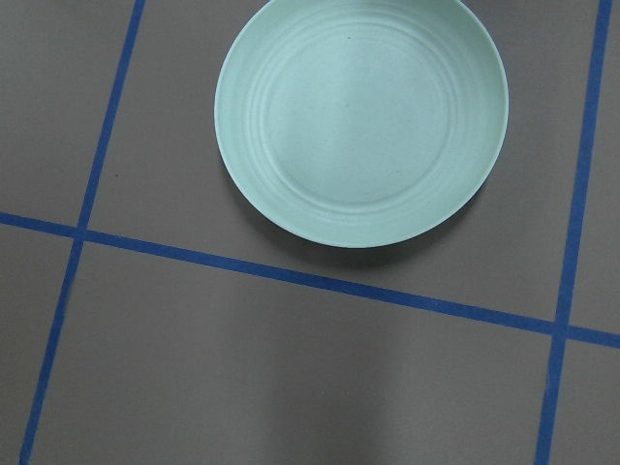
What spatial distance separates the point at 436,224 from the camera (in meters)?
0.33

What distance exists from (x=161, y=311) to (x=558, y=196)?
340mm

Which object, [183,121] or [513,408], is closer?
[513,408]

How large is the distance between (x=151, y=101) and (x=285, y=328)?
23.9cm

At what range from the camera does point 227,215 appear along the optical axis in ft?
1.27

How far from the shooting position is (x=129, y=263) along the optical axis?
393mm

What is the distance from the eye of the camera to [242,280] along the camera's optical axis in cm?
37.8

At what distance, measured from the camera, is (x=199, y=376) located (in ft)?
1.23

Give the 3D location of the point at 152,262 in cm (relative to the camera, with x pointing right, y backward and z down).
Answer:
(-13.8, -39.0, 2.7)

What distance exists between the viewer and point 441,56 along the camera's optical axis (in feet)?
1.21

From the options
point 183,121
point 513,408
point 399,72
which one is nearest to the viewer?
point 513,408

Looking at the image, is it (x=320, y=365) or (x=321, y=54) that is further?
(x=321, y=54)

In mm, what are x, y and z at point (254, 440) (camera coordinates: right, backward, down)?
(-45, -362, 170)

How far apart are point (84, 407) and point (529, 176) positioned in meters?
0.42

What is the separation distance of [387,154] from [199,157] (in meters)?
0.17

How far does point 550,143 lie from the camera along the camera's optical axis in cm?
35.8

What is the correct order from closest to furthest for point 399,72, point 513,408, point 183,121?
point 513,408 → point 399,72 → point 183,121

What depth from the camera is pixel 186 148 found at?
399 millimetres

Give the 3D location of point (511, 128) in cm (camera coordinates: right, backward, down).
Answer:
(16.4, -36.4, -8.4)

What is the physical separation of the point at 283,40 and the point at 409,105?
122 mm

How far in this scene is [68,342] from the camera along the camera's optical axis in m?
0.39

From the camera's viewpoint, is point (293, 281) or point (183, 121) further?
point (183, 121)

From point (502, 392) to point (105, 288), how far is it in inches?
13.37
